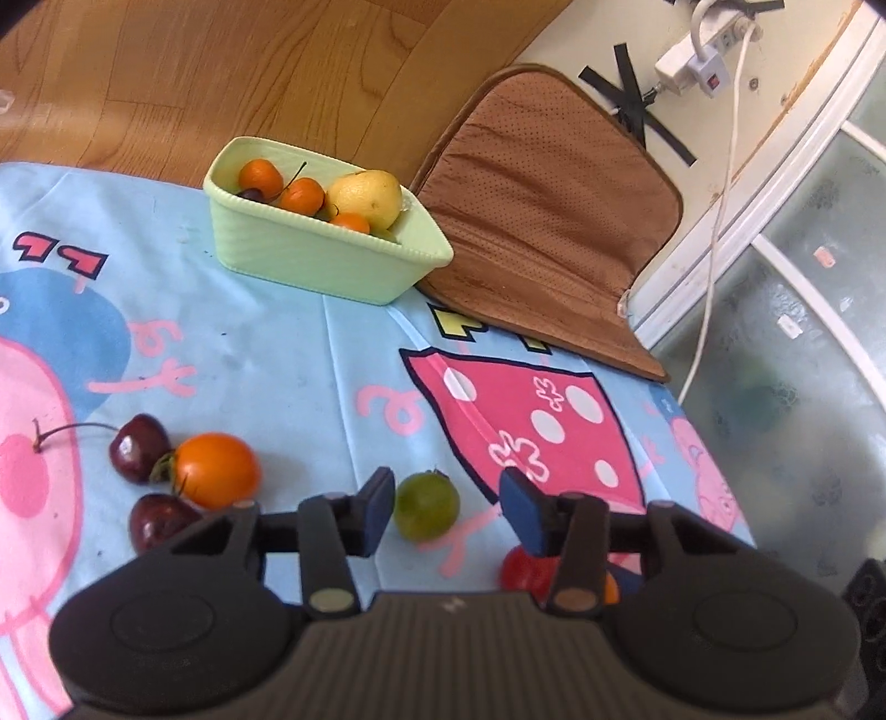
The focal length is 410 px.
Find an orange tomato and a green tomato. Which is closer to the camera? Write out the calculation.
Orange tomato: pixel (216, 471), depth ≈ 12.2 cm
Green tomato: pixel (428, 505), depth ≈ 15.8 cm
Depths: 12.2 < 15.8
Answer: orange tomato
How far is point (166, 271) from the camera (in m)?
0.192
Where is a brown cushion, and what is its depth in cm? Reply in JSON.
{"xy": [554, 222], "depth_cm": 45.8}
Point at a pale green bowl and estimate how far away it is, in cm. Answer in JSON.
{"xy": [327, 261], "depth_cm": 23.0}
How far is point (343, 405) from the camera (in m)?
0.201
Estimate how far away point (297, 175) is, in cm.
30.7
